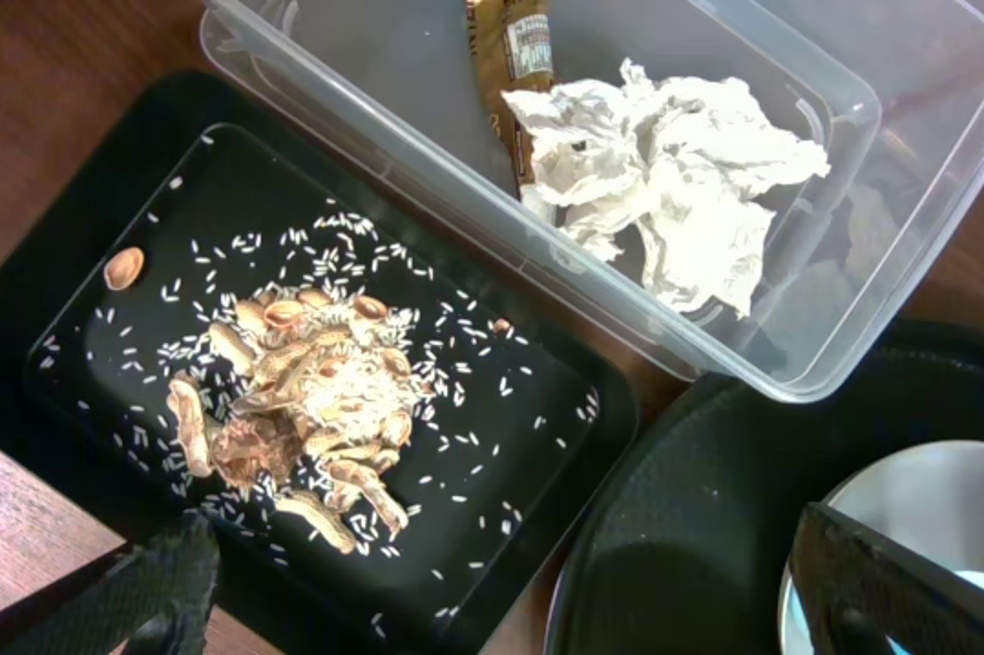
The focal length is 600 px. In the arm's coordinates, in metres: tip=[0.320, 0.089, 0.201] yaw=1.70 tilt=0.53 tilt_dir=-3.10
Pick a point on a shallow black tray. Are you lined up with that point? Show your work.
Shallow black tray: pixel (35, 312)
Where the gripper would land: (485, 427)
Gap right in the image ≈ -0.218 m
Gap up in the image ≈ 0.055 m
Image right, in the arm's axes = (cos(yaw), sin(yaw)) = (cos(1.70), sin(1.70)) = (-0.129, 0.992)
Image up, in the arm's axes = (-sin(yaw), cos(yaw)) = (-0.992, -0.129)
Move = gap right × image right + gap up × image up = -0.218 × (-0.129, 0.992) + 0.055 × (-0.992, -0.129) = (-0.026, -0.223) m
Goal = tip + move = (0.320, 0.089) + (-0.026, -0.223) = (0.294, -0.134) m
Distance to move = √((-0.026)² + (-0.223)²) = 0.225 m
Lined up (within 0.02 m)? 0.225 ≥ 0.02, so no
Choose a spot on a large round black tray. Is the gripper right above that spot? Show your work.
Large round black tray: pixel (692, 530)
Where the gripper would land: (485, 427)
Gap right in the image ≈ 0.108 m
Gap up in the image ≈ -0.052 m
Image right, in the arm's axes = (cos(yaw), sin(yaw)) = (cos(1.70), sin(1.70)) = (-0.129, 0.992)
Image up, in the arm's axes = (-sin(yaw), cos(yaw)) = (-0.992, -0.129)
Move = gap right × image right + gap up × image up = 0.108 × (-0.129, 0.992) + (-0.052) × (-0.992, -0.129) = (0.038, 0.114) m
Goal = tip + move = (0.320, 0.089) + (0.038, 0.114) = (0.358, 0.203) m
Distance to move = √(0.038² + 0.114²) = 0.120 m
Lined up (within 0.02 m)? 0.120 ≥ 0.02, so no
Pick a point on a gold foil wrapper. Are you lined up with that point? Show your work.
Gold foil wrapper: pixel (513, 53)
Where the gripper would land: (485, 427)
Gap right in the image ≈ 0.012 m
Gap up in the image ≈ 0.182 m
Image right, in the arm's axes = (cos(yaw), sin(yaw)) = (cos(1.70), sin(1.70)) = (-0.129, 0.992)
Image up, in the arm's axes = (-sin(yaw), cos(yaw)) = (-0.992, -0.129)
Move = gap right × image right + gap up × image up = 0.012 × (-0.129, 0.992) + 0.182 × (-0.992, -0.129) = (-0.182, -0.012) m
Goal = tip + move = (0.320, 0.089) + (-0.182, -0.012) = (0.138, 0.077) m
Distance to move = √((-0.182)² + (-0.012)²) = 0.182 m
Lined up (within 0.02 m)? 0.182 ≥ 0.02, so no
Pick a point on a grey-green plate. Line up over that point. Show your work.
Grey-green plate: pixel (948, 511)
Where the gripper would land: (485, 427)
Gap right in the image ≈ 0.246 m
Gap up in the image ≈ -0.044 m
Image right, in the arm's axes = (cos(yaw), sin(yaw)) = (cos(1.70), sin(1.70)) = (-0.129, 0.992)
Image up, in the arm's axes = (-sin(yaw), cos(yaw)) = (-0.992, -0.129)
Move = gap right × image right + gap up × image up = 0.246 × (-0.129, 0.992) + (-0.044) × (-0.992, -0.129) = (0.012, 0.250) m
Goal = tip + move = (0.320, 0.089) + (0.012, 0.250) = (0.332, 0.339) m
Distance to move = √(0.012² + 0.250²) = 0.250 m
Lined up before the move (within 0.02 m)? 0.250 ≥ 0.02, so no
